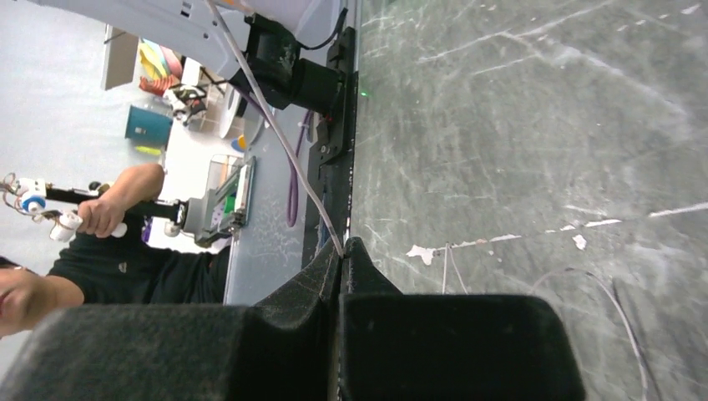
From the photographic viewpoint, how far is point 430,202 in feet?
1.04

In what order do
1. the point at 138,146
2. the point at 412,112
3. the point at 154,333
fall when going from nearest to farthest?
1. the point at 154,333
2. the point at 412,112
3. the point at 138,146

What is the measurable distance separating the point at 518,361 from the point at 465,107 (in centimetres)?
29.8

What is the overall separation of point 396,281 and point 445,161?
0.12 meters

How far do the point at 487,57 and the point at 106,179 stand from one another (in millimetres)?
2889

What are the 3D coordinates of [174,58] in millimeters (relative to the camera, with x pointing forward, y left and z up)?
(2790, 1448, 1085)

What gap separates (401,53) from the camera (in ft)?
1.33

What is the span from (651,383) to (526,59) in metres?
0.21

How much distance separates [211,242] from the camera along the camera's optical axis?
1.11m

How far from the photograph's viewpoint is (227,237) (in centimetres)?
102.8

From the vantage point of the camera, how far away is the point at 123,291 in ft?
3.48

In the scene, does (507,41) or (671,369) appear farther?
(507,41)

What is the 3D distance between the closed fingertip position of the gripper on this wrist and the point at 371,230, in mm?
238

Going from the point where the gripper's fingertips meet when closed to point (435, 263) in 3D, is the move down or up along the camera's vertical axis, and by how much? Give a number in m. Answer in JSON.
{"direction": "down", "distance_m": 0.034}

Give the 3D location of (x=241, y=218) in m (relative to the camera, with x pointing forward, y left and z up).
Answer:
(0.828, 0.272, -0.045)

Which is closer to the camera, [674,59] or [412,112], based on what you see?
[674,59]

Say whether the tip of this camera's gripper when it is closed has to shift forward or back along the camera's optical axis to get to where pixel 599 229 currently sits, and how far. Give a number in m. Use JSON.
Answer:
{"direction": "forward", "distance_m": 0.048}

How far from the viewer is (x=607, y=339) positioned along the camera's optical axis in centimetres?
18.4

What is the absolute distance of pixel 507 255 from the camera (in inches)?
9.54

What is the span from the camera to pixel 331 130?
0.50 metres

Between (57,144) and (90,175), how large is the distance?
0.28 metres

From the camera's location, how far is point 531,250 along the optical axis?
22.9cm

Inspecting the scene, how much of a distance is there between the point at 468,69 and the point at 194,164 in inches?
105.79

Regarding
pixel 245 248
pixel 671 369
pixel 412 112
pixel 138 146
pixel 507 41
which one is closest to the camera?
pixel 671 369

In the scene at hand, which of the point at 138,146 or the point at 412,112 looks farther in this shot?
the point at 138,146

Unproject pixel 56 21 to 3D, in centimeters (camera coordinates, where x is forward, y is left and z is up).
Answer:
(254.1, 215.5, 125.6)

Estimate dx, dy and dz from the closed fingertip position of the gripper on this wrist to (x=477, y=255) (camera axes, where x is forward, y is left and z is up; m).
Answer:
(0.115, -0.091, -0.022)
